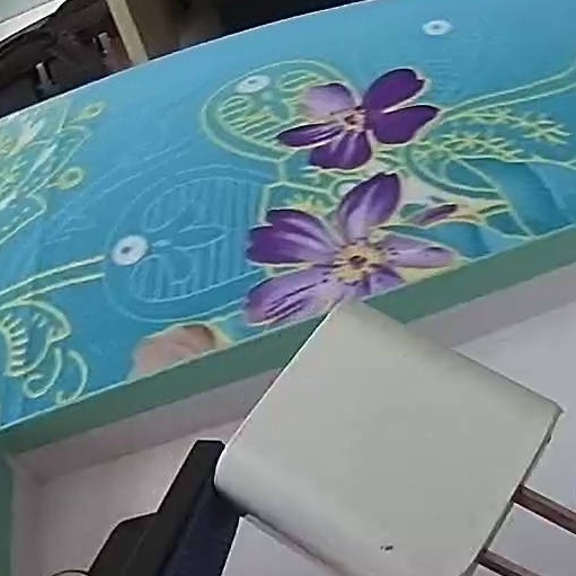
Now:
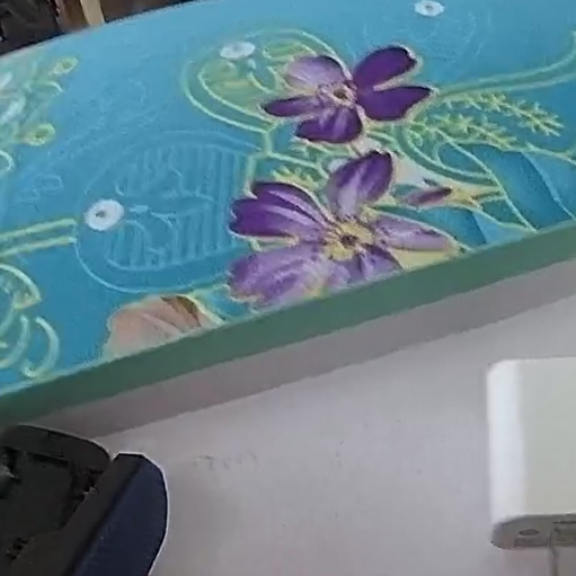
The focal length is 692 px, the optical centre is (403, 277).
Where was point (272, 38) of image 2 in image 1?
[285, 70]
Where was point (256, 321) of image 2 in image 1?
[262, 340]
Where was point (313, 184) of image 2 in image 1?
[324, 209]
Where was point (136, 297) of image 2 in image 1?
[160, 326]
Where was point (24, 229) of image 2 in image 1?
[56, 268]
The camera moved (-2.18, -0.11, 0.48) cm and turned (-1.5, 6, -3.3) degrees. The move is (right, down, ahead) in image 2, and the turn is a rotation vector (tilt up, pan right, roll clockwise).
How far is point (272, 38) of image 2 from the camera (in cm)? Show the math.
In image 1: (285, 70)
Lens distortion: too large to triangulate
Estimated depth ~ 30.1 cm
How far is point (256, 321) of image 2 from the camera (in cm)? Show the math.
In image 1: (262, 340)
Lens distortion: small
With the camera's turn undone = (262, 340) rotated by (1.5, -6, 3.3) degrees = (182, 313)
Disparity in x = 182 - 256 = -74 px
Pixels from centre = 182 - 403 = -221 px
Depth = (focal length * move right - pixels from centre * move ahead) / disparity = (692 * (-2.18) - (-221) * 0.48) / (-74) = (-1508.56 - (-106.08)) / (-74) = -1402.48 / (-74) = 19.0 cm
